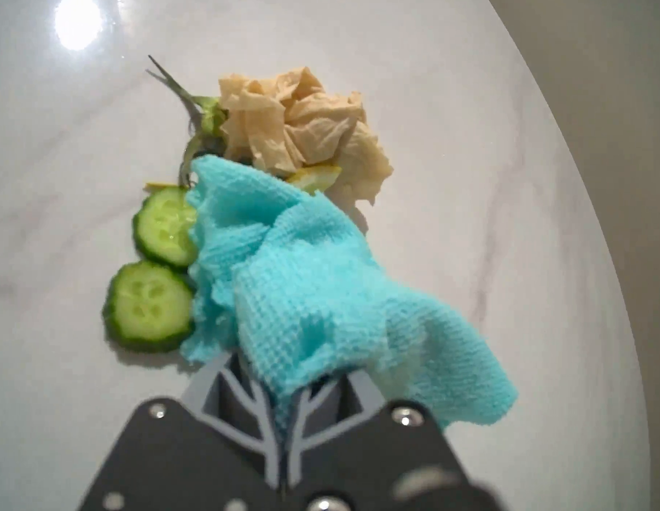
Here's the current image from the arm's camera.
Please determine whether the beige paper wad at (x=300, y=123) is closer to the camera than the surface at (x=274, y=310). No.
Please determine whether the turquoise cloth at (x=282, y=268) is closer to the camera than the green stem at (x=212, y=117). Yes.
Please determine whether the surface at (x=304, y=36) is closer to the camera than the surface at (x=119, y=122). No.
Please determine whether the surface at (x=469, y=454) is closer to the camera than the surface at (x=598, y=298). Yes.
